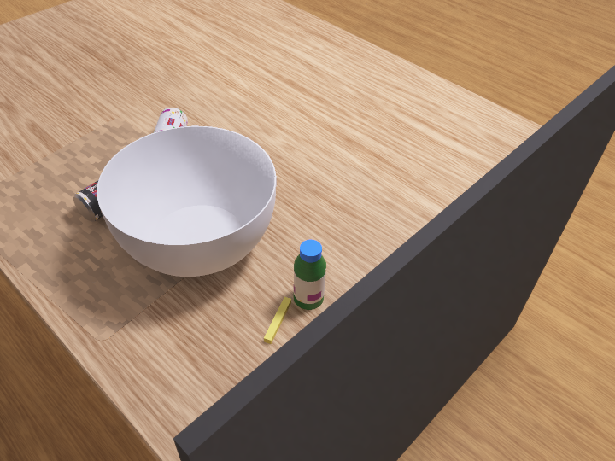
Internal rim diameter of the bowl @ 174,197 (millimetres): 250
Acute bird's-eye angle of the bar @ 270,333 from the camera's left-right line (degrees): 69
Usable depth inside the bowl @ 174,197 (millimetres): 125
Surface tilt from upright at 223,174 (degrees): 27
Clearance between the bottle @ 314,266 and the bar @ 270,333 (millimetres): 5
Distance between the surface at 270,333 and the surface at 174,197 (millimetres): 306
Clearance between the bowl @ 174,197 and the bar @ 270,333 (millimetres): 83
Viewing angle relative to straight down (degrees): 43
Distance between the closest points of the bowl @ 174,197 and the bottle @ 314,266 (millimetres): 62
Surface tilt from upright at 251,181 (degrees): 23
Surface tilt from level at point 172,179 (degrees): 61
